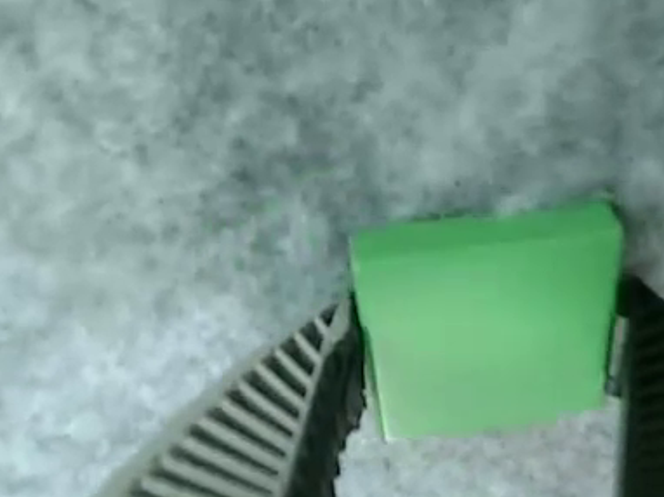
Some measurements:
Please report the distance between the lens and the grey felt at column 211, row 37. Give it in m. Depth: 0.09 m.
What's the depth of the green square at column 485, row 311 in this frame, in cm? Around 11 cm.
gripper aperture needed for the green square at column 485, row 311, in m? Somewhere near 0.04 m.
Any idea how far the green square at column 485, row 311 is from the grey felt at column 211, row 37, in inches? Looks like 2 in.
